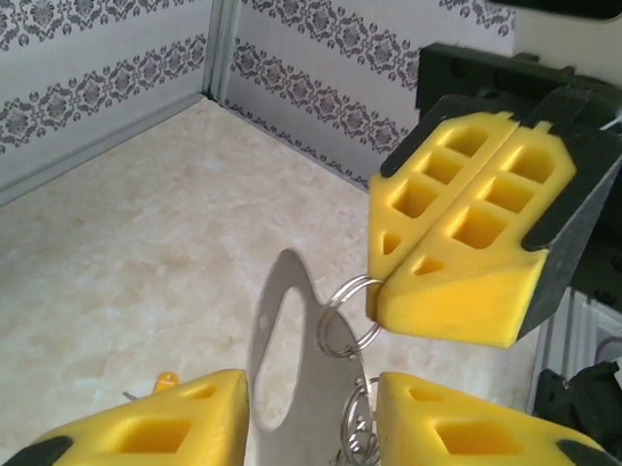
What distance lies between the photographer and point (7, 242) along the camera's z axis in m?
0.54

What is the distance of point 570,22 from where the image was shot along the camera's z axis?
13.3cm

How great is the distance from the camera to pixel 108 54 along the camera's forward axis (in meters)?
0.65

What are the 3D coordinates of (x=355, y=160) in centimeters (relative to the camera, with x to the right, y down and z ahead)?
(8.5, -13.9, 85.7)

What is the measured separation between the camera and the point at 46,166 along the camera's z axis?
25.40 inches

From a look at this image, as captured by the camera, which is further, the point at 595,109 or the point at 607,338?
the point at 607,338

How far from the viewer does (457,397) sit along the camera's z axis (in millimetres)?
79

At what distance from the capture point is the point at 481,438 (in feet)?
0.24

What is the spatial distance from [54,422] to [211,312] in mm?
196

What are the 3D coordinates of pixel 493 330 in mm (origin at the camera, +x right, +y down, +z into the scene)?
(46, 25, 114)

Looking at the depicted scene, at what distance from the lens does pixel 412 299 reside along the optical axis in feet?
0.35

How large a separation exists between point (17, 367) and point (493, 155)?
502mm

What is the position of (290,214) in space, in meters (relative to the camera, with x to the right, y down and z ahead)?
(-0.032, -0.029, 0.707)

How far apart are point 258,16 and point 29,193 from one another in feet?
1.57

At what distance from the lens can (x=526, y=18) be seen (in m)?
0.14

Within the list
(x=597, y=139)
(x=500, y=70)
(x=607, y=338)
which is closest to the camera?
(x=597, y=139)

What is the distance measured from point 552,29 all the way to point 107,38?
65.3 centimetres

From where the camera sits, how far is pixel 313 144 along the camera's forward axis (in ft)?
2.90

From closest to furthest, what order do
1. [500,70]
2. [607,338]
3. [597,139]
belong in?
[597,139]
[500,70]
[607,338]

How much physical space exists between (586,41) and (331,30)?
0.67m

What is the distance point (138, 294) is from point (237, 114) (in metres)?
0.51

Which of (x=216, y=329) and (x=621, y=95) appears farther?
(x=216, y=329)

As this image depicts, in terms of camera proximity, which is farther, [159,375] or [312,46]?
[312,46]
